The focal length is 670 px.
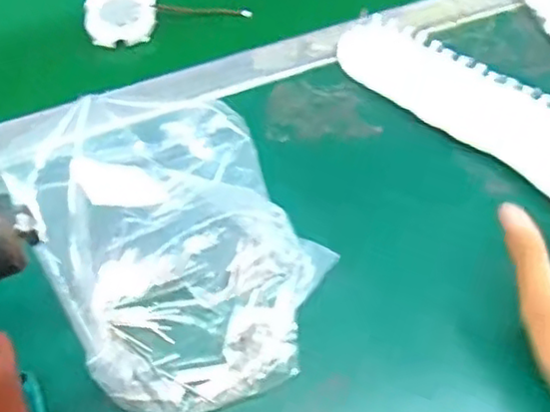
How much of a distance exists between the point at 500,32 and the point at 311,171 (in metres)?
0.218

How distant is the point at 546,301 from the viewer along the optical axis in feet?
1.314

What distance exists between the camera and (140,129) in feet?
1.555

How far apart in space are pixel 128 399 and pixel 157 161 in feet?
0.552

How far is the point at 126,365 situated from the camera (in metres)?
0.405

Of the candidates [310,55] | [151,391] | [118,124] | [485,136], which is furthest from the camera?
[310,55]

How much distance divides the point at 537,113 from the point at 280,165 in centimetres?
18.9

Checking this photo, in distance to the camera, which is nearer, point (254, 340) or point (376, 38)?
point (254, 340)

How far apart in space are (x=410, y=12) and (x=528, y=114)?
0.493ft

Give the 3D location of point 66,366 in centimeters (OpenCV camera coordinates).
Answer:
(-13.4, 10.4, 42.8)

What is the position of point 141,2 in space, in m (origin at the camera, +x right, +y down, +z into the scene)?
(-0.120, -0.182, 0.589)

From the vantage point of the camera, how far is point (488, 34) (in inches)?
23.26

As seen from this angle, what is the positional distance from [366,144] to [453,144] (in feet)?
0.209

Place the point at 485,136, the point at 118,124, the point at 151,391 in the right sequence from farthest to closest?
the point at 485,136
the point at 118,124
the point at 151,391

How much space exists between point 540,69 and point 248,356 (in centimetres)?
34.3

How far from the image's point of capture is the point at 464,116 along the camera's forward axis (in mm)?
524

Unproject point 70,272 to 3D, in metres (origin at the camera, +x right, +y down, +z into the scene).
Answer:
(-0.127, 0.042, 0.409)

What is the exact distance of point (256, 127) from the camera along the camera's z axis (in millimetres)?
525

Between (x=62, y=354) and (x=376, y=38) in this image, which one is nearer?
(x=62, y=354)

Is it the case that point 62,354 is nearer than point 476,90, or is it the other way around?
point 62,354

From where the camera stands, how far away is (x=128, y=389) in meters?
0.404

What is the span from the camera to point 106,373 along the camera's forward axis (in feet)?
1.298

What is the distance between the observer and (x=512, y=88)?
20.42 inches
